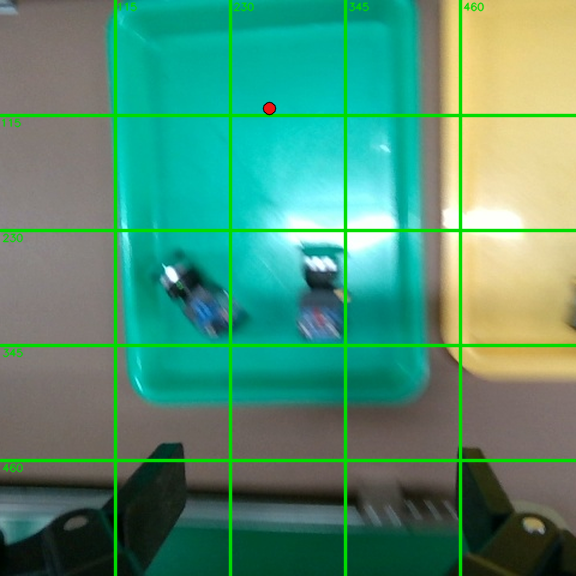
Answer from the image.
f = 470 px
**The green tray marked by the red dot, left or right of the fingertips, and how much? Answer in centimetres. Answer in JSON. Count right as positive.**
{"right_cm": -6.1}

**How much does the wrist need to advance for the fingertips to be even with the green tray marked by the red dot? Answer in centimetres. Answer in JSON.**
{"answer_cm": 25.6}

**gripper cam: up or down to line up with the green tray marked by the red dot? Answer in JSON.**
{"answer": "up"}

